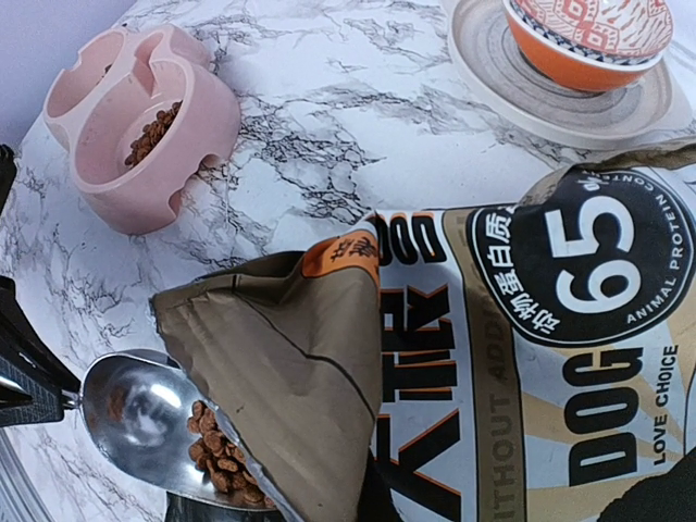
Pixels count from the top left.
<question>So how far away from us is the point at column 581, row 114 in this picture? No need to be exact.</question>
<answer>Around 8in.</answer>
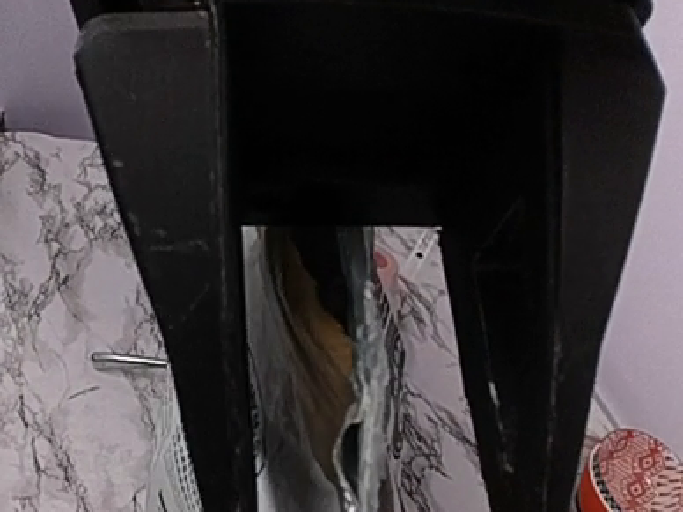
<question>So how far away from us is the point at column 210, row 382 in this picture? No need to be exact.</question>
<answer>Around 3in.</answer>
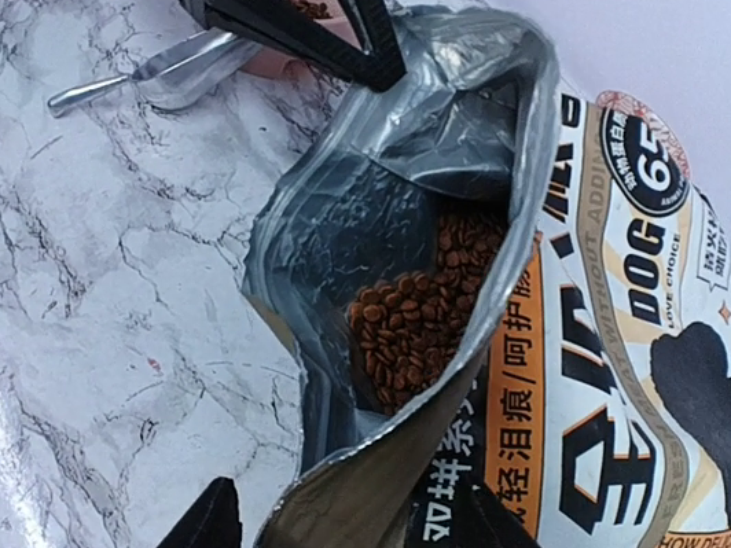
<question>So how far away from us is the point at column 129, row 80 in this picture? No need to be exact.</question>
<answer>Around 12in.</answer>
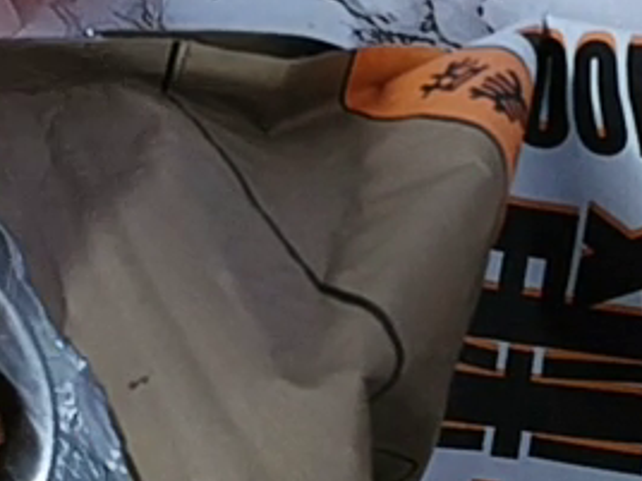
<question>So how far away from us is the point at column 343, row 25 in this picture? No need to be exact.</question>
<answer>Around 9in.</answer>
